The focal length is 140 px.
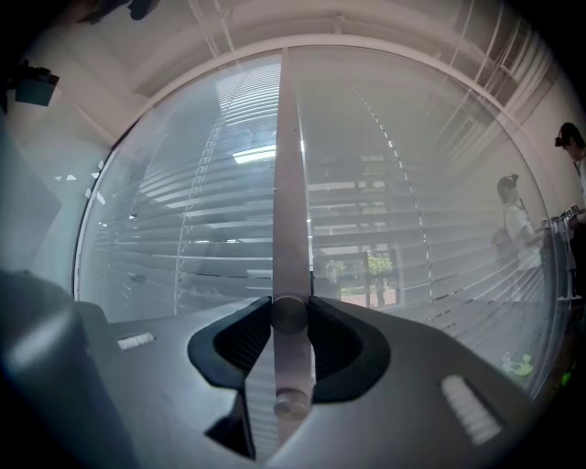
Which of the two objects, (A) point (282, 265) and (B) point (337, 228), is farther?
(B) point (337, 228)

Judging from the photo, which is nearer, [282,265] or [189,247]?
[282,265]

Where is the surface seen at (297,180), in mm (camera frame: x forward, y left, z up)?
(122, -6, 44)

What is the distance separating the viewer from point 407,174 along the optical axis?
15.6 cm

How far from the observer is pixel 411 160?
0.525 feet

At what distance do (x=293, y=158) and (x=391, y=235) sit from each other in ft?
0.455

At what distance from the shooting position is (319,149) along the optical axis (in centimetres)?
18.5

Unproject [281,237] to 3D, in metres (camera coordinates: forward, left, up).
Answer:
(0.111, 0.007, -0.006)

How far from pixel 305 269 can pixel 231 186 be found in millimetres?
158

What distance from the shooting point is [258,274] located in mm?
149

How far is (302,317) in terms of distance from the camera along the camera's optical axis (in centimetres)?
9.7

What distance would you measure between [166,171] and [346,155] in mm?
357

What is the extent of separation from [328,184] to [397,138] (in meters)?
0.164

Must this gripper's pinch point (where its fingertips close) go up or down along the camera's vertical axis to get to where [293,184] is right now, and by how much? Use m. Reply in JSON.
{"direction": "up", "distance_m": 0.093}

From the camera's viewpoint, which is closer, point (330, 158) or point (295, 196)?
point (295, 196)

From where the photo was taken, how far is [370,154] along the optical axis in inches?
6.81

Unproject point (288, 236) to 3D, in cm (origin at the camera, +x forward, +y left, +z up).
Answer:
(11.1, 0.1, -0.6)

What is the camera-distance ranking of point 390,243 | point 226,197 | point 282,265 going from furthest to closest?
point 226,197, point 390,243, point 282,265

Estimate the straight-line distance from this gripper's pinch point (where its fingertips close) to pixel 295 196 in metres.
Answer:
0.083

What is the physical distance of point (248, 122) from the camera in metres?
0.228

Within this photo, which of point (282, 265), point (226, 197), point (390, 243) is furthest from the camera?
point (226, 197)

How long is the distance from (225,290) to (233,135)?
0.856 ft

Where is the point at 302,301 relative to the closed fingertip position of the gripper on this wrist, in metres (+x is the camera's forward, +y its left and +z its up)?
(-0.008, -0.016, -0.002)

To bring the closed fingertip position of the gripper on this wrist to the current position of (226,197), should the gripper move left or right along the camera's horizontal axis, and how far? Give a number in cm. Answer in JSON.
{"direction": "left", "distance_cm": 8.3}

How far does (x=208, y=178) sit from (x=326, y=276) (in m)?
0.225

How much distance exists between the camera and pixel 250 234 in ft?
0.537

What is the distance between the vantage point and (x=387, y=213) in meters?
0.149
